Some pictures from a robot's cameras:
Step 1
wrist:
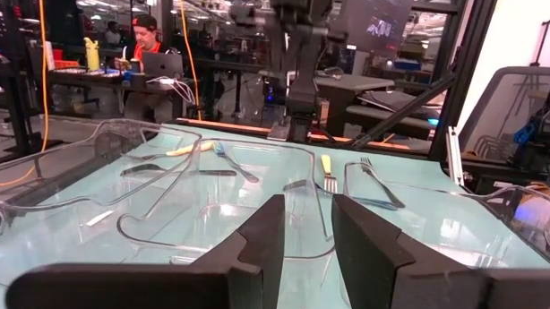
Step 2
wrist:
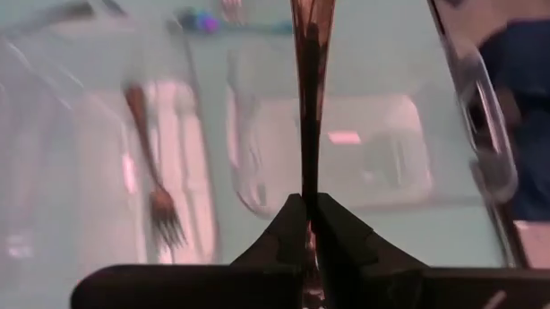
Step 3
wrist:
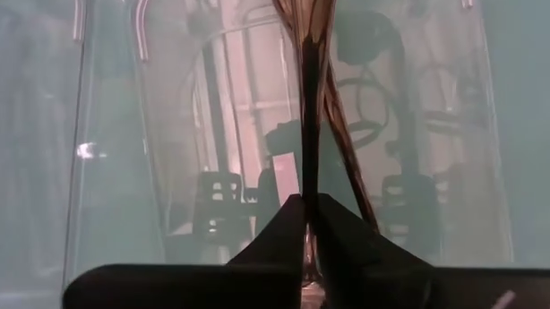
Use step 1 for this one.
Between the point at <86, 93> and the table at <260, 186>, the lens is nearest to the table at <260, 186>.
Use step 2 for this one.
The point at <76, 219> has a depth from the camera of 1 foot.
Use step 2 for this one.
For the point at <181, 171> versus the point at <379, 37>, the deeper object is the point at <379, 37>.
